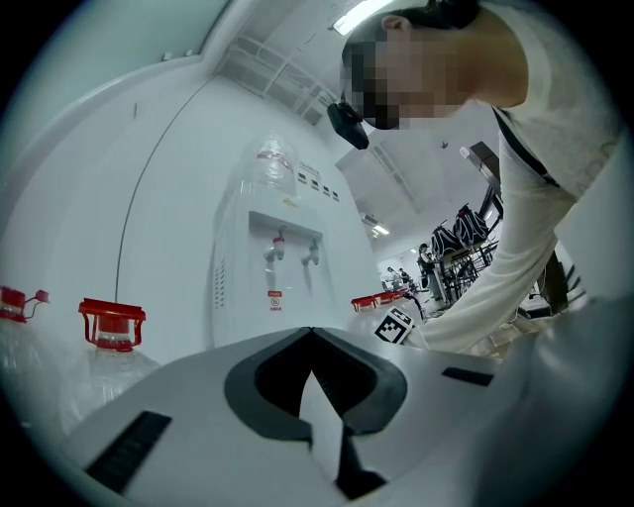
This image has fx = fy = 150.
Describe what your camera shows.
A person in a light long-sleeved top leans in on the right, near a white water dispenser and large clear bottles with red caps, with a gripper in the foreground.
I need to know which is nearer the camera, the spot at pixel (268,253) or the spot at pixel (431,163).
The spot at pixel (268,253)
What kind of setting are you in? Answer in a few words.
A white-walled indoor room
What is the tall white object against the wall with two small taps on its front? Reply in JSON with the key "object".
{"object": "water dispenser"}
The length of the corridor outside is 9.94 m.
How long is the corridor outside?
The corridor outside is 9.94 m long.
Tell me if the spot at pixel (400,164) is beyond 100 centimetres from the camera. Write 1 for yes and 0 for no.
1
